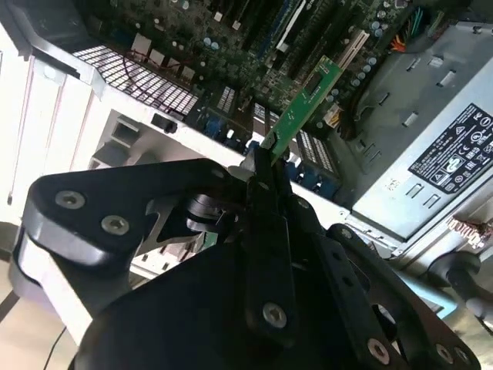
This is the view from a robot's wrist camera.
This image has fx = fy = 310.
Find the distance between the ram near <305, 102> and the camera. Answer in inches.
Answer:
6.2 in
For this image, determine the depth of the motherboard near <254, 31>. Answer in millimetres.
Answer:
331 mm
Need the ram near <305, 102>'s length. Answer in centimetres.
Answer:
5.3 cm
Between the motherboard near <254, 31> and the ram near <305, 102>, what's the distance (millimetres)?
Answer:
214 mm
